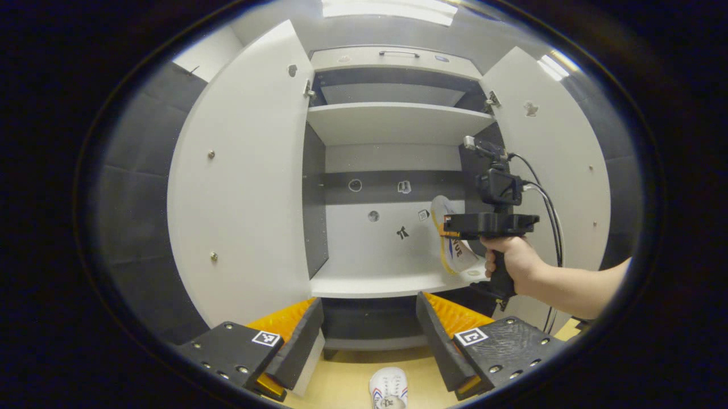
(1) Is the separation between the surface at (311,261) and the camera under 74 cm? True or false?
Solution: true
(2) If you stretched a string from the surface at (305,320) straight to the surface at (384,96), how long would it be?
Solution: 66.4 cm
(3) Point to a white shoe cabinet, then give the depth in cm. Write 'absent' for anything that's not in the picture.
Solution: (392,122), 42.5 cm
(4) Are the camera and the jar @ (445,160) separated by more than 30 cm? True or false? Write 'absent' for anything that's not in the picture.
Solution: absent
